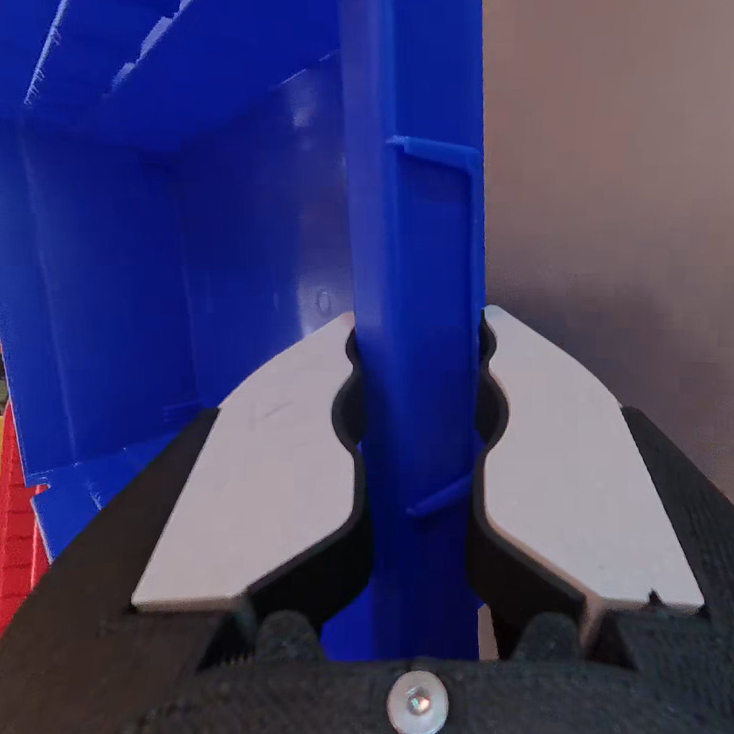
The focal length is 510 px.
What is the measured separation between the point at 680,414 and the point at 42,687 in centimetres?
19.6

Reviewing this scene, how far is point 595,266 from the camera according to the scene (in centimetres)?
21.5

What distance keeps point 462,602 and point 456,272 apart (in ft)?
0.264

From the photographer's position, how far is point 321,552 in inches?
2.76

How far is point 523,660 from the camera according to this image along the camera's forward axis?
55 mm

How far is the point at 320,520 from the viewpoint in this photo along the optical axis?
0.244ft

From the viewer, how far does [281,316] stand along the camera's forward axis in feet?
0.826

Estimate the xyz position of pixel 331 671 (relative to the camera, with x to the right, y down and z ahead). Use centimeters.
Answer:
(-0.3, 3.1, 5.4)

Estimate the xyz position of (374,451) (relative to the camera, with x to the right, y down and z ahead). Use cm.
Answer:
(0.3, 1.9, 11.7)

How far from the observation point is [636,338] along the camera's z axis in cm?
19.7

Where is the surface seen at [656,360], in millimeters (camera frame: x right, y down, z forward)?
(115, -3, 190)

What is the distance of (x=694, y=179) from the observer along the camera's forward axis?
0.604ft

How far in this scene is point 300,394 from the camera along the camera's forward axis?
9.9 cm

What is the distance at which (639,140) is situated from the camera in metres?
0.203
